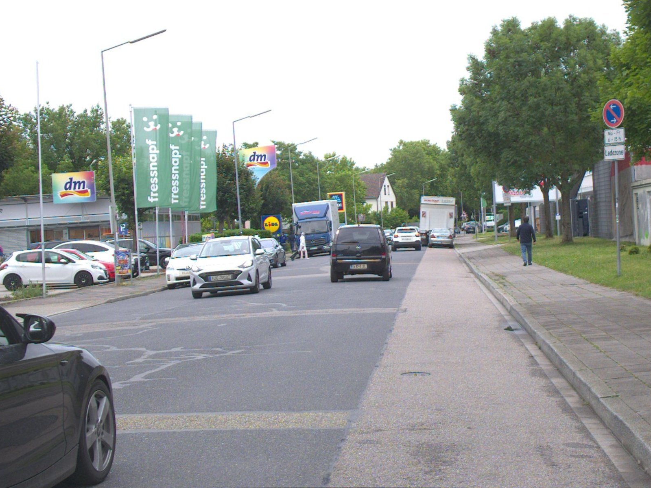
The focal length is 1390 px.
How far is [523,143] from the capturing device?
62.0m

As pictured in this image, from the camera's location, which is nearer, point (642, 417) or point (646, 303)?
point (642, 417)

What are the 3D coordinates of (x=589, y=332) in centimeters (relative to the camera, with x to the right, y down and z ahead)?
(330, 110, 1741)

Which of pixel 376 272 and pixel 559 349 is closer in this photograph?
pixel 559 349

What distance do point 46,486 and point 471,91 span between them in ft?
193

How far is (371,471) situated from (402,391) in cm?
406

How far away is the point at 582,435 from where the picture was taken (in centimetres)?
1019

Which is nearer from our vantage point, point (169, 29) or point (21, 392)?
point (21, 392)

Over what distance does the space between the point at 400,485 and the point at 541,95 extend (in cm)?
5322

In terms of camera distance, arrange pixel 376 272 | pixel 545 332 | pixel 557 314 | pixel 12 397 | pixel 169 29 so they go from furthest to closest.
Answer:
pixel 169 29 > pixel 376 272 > pixel 557 314 > pixel 545 332 > pixel 12 397

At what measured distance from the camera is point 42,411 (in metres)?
7.22

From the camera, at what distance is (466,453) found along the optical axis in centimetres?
928

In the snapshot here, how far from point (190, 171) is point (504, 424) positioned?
49.8m

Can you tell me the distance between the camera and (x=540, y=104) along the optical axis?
60.3m

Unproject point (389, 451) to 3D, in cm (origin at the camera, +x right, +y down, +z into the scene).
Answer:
(43, 137, 929)

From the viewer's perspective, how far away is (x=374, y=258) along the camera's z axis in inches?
1512

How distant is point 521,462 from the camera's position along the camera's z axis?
8926 mm

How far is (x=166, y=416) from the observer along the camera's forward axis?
37.1 feet

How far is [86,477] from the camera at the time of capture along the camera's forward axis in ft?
25.6

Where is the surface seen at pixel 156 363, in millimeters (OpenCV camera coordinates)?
(-1951, 1369, 16114)

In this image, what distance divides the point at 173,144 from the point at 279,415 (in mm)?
45659

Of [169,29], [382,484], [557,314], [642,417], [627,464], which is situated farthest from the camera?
[169,29]

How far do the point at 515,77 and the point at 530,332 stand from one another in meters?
42.6
